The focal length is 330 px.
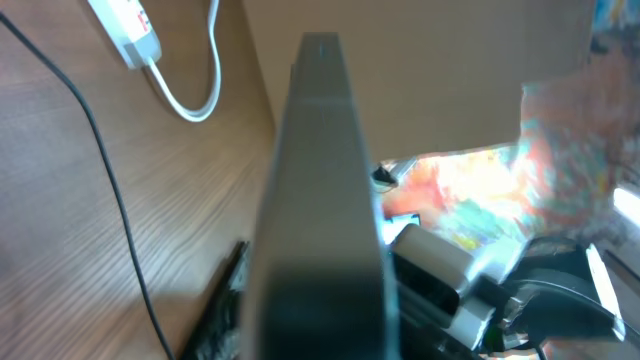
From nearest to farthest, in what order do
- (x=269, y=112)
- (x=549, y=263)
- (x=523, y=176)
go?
(x=549, y=263)
(x=269, y=112)
(x=523, y=176)

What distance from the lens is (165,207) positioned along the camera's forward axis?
0.430m

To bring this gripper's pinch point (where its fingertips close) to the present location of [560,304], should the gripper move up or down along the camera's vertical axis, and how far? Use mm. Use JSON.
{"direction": "down", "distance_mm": 39}

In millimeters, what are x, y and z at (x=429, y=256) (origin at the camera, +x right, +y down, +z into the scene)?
(53, 37, 158)

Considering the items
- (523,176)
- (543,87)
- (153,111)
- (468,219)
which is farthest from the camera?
(468,219)

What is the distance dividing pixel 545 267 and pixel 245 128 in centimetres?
61.9

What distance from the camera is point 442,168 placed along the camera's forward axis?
226.8cm

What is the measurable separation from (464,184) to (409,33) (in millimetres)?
1748

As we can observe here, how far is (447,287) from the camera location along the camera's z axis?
147mm

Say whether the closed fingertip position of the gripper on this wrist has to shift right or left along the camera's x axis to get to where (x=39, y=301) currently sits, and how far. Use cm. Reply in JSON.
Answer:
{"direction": "left", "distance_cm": 23.2}

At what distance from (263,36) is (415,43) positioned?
1.238 feet

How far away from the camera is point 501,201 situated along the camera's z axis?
2283 mm

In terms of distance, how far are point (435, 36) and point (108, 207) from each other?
75.7 centimetres

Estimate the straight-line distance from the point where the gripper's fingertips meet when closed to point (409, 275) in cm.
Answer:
8.7

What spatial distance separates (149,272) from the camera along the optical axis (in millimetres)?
388

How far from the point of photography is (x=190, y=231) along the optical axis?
476 millimetres

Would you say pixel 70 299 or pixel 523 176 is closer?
pixel 70 299

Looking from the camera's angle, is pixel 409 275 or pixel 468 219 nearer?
pixel 409 275

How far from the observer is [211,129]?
570mm

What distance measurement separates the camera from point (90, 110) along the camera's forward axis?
0.335 meters

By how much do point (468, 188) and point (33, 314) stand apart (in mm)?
2397

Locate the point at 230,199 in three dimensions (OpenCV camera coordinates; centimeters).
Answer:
(-16.8, 3.4, 60.8)

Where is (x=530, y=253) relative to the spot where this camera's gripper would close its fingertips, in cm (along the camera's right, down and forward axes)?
(14.2, 1.5, 12.0)

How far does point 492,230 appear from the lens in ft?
7.772

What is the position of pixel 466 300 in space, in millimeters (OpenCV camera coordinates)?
(68, 55, 150)

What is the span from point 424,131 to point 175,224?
671 millimetres

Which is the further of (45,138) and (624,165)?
(624,165)
